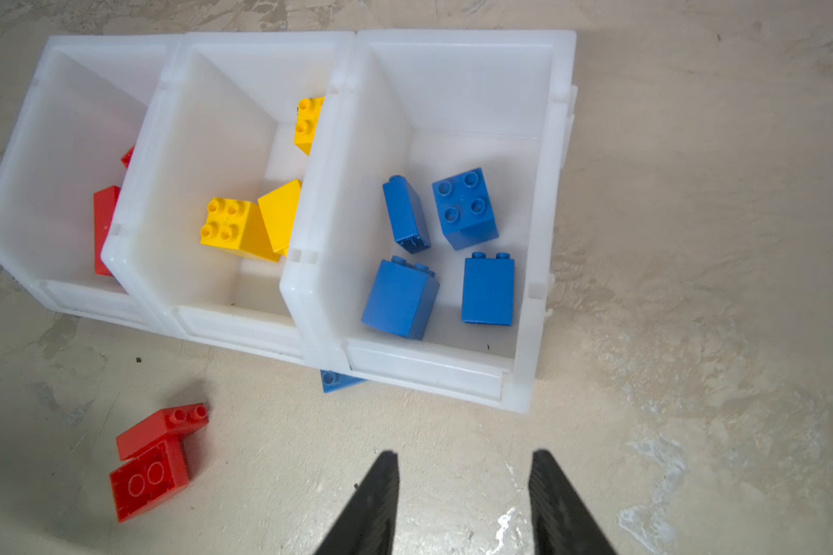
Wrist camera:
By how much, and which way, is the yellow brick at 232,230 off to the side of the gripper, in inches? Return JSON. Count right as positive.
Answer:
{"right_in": -5.9}
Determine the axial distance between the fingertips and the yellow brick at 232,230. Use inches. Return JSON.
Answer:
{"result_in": 6.3}
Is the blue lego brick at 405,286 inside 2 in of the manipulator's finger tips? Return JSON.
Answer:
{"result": false}
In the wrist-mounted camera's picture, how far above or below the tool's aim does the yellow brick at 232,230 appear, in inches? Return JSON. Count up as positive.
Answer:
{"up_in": 0.3}
